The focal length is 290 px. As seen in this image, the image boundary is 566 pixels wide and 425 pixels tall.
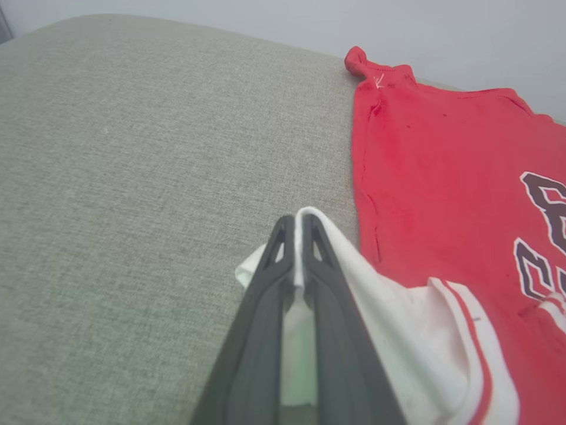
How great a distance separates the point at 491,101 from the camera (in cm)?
31.2

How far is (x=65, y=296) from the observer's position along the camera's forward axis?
13.0 centimetres

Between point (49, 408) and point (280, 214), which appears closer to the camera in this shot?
point (49, 408)

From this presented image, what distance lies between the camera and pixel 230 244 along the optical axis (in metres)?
0.152

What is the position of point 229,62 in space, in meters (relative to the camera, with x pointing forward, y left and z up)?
(0.286, 0.053, 0.150)

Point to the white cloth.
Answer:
[392,307]

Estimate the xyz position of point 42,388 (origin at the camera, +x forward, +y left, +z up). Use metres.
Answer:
(0.111, 0.089, -0.065)

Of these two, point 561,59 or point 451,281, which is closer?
point 451,281

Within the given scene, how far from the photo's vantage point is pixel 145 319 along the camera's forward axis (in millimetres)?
127

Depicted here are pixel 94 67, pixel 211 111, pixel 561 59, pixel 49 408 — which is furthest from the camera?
pixel 561 59

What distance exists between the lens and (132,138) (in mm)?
193

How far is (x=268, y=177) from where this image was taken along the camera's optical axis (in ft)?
0.601

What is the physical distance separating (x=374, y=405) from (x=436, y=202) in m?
0.168

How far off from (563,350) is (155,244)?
21.2cm

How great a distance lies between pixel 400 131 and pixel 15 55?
0.348m

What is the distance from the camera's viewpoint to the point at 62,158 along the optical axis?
0.581ft

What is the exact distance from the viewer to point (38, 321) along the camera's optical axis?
12.3cm

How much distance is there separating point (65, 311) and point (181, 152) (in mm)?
105
